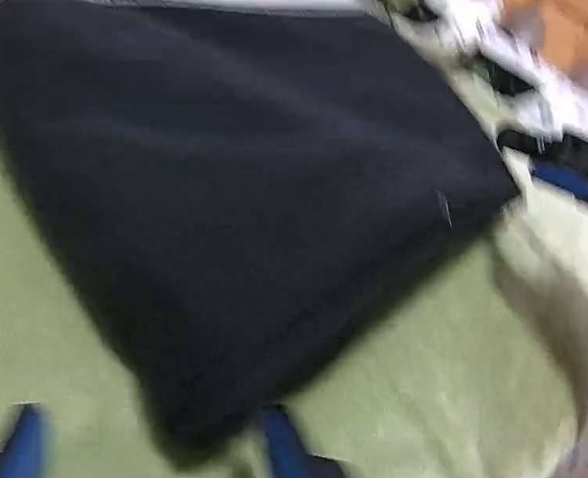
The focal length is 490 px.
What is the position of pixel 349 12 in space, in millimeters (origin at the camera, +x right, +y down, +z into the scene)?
(52, -175, 349)

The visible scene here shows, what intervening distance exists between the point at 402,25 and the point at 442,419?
728 millimetres

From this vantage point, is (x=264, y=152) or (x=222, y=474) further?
(x=264, y=152)

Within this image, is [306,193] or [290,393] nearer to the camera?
[290,393]

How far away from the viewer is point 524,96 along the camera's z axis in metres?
0.88

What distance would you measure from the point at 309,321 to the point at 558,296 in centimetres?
28.3

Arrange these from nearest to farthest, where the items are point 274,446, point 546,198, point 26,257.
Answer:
point 274,446 < point 26,257 < point 546,198

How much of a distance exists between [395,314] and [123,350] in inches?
5.13

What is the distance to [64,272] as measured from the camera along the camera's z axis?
154mm

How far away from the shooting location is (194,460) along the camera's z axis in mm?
129

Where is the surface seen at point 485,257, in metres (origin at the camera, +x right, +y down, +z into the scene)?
(0.133, 0.009, 0.315)

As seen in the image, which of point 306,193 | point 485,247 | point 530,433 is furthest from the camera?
point 485,247

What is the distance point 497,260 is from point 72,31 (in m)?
0.29

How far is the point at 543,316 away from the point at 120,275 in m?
0.29

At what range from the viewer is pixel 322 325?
154 millimetres

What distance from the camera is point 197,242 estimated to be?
152mm

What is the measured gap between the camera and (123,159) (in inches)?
6.51

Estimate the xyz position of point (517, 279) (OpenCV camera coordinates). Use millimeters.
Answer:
(162, 24, 319)

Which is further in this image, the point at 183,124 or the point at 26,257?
the point at 183,124

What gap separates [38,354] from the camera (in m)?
0.13

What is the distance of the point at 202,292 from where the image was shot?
142mm

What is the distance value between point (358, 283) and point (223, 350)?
59mm

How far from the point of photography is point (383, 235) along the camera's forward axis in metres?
0.19
